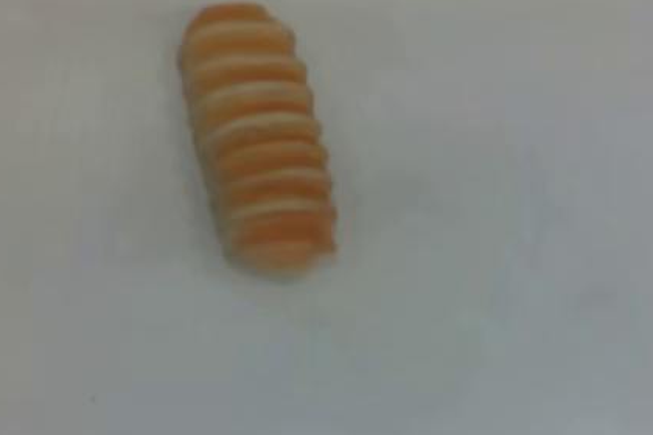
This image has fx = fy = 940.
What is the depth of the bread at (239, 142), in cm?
47.4
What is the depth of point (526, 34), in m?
0.539
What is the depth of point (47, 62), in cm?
50.9
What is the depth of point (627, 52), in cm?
54.1
